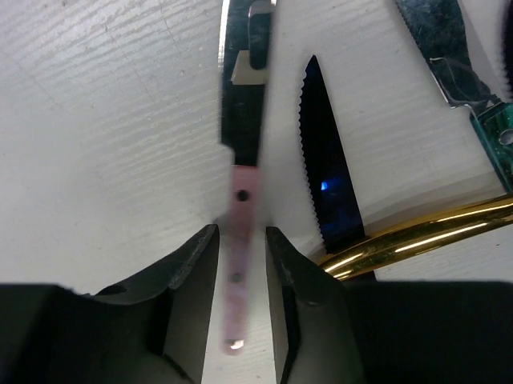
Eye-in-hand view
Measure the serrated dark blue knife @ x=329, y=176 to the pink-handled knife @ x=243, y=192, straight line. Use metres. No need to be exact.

0.04

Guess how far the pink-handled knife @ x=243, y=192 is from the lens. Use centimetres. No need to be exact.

14

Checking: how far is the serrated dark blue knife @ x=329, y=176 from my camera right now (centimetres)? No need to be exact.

13

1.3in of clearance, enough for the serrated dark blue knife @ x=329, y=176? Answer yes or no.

yes

